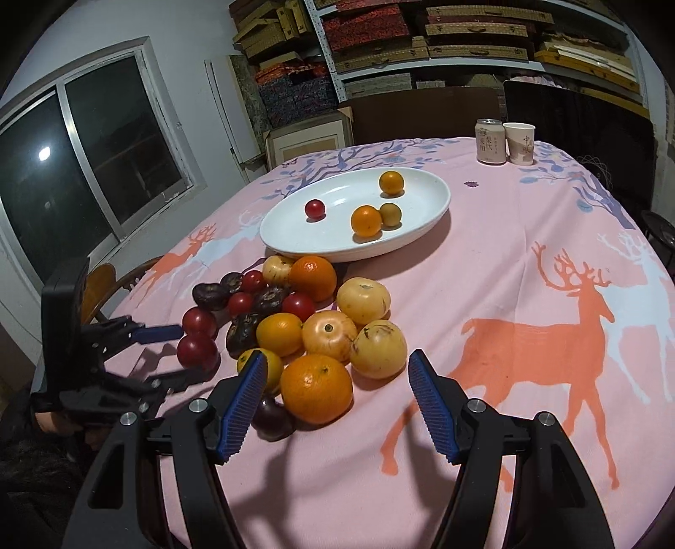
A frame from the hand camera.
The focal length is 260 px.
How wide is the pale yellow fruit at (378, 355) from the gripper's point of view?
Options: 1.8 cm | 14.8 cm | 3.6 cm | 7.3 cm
3.6 cm
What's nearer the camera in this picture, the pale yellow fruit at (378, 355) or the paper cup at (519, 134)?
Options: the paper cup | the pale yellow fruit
the pale yellow fruit
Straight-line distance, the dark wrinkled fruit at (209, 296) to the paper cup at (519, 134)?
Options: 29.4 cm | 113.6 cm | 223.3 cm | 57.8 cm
57.8 cm
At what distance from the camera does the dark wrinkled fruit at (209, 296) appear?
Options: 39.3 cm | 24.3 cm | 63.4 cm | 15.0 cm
24.3 cm
